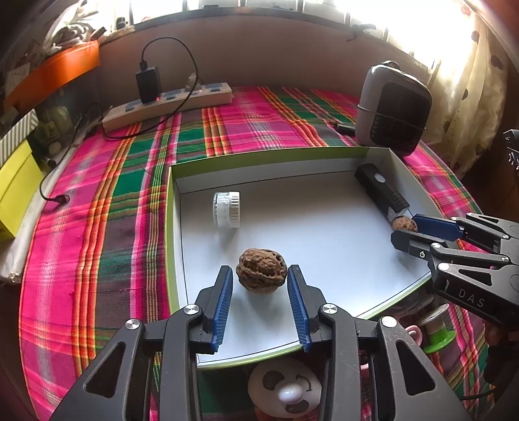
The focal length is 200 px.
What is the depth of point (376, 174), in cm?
17.8
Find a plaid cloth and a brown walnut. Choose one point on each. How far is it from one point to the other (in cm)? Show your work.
Plaid cloth: pixel (94, 271), depth ≈ 12.3 cm
Brown walnut: pixel (262, 269), depth ≈ 11.1 cm
Difference across the image ≈ 14.3 cm
Depth difference = 12.3 - 11.1 = 1.2 cm
Straight-line distance = √(difference across the image² + depth difference²) = √(14.3² + 1.2²) = 14.4 cm
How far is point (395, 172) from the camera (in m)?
0.189
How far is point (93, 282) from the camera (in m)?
0.117
